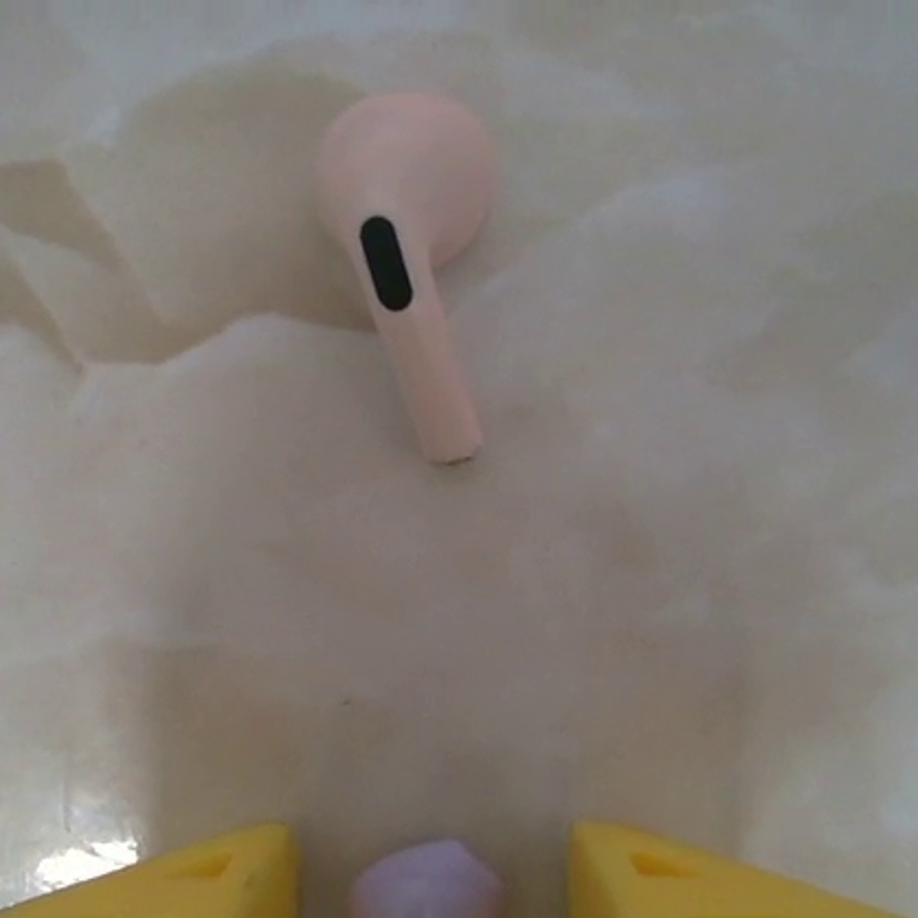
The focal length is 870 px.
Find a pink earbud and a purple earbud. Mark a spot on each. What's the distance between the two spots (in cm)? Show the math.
Pink earbud: pixel (409, 251), depth ~ 7.3 cm
Purple earbud: pixel (424, 910), depth ~ 8.8 cm
Offset in the image plane ~ 6.2 cm
Depth offset = 8.8 - 7.3 = 1.5 cm
Straight-line distance = sqrt(offset in the image plane**2 + depth offset**2) = sqrt(6.2**2 + 1.5**2) = 6.4 cm
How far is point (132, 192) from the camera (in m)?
0.084
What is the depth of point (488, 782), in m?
0.093
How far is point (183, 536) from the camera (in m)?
0.089
